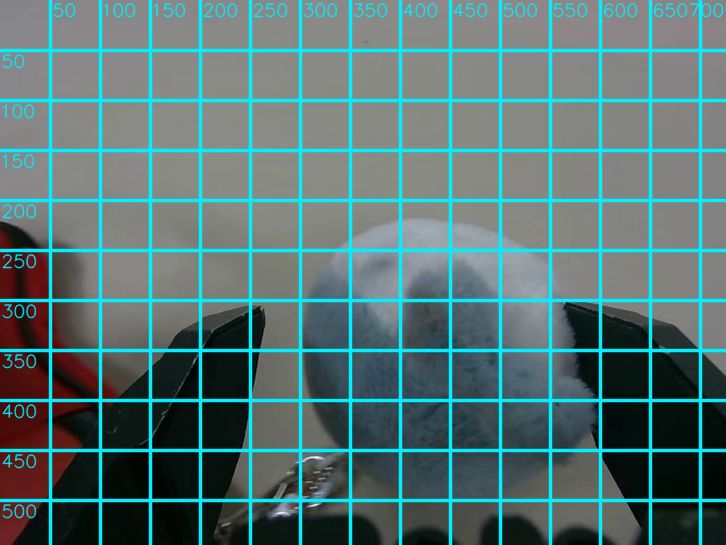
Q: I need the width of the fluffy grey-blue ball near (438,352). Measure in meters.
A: Around 0.05 m, I'd say.
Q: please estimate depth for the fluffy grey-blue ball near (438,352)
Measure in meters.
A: It's roughly 0.07 m from the lens.
